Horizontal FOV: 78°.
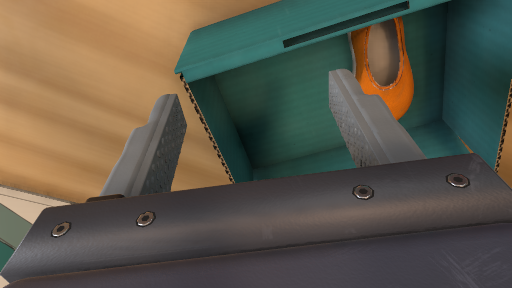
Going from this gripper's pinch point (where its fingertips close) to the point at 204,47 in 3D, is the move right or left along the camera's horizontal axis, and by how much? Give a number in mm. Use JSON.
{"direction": "left", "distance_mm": 32}

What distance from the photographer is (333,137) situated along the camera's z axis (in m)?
0.31

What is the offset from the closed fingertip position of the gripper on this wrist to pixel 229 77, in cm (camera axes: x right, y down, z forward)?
(-2.2, -3.4, 10.6)

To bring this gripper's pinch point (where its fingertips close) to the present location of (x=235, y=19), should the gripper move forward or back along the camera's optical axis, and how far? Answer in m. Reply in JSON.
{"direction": "forward", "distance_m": 0.068}

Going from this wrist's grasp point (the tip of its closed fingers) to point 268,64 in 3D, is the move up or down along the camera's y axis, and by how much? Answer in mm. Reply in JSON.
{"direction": "up", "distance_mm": 43}

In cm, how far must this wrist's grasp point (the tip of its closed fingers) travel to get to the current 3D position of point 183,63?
5.5

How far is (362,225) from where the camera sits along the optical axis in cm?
6.4

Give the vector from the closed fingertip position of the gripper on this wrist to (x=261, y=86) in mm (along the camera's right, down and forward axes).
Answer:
(5, -27, 112)

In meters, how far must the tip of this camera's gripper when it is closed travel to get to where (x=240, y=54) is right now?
0.03

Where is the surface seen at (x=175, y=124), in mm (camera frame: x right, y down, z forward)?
(-38, -9, 149)

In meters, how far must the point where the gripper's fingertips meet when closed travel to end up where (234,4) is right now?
0.11

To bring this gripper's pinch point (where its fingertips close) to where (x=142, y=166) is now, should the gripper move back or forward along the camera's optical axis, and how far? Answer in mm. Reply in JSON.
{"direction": "back", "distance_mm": 50}

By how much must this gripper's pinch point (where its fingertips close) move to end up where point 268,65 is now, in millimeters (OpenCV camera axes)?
(11, -43, 101)

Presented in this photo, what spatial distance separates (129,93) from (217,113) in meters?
0.09

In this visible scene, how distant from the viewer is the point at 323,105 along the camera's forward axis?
288mm

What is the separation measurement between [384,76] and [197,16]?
0.526 ft

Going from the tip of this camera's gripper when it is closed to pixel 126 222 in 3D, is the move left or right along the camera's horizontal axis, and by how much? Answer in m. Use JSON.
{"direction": "left", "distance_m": 0.030}

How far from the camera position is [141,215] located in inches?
2.94

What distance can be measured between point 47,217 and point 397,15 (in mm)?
177

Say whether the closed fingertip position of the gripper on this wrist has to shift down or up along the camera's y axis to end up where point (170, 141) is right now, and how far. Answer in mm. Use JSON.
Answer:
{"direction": "down", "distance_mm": 22}
